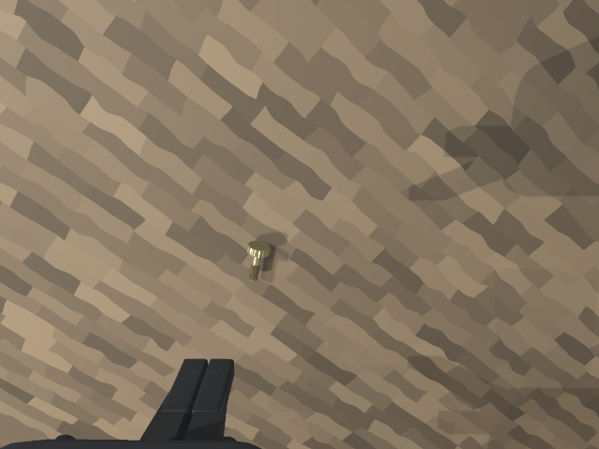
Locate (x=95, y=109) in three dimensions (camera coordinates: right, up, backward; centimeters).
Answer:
(-9.7, 5.5, -18.7)

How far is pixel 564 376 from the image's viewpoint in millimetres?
243

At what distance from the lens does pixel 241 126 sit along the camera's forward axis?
0.620 feet

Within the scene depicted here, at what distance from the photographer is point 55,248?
214 millimetres

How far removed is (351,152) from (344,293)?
0.08 metres

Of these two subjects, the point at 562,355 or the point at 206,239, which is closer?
the point at 206,239

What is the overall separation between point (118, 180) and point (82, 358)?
0.398 feet

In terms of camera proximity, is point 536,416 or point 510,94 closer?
point 510,94

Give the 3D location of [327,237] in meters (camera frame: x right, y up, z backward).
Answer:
(0.015, -0.007, -0.210)

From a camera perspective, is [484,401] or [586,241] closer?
[586,241]

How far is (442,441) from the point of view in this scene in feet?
0.87

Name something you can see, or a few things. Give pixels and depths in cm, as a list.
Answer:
- bolt (257,253): 20.1 cm

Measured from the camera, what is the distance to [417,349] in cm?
23.7

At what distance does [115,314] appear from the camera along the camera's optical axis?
229mm

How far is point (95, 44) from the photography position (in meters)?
0.18

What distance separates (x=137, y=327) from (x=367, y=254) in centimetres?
14.3

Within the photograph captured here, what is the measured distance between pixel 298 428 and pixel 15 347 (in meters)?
0.18

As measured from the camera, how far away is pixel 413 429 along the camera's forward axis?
0.26 metres
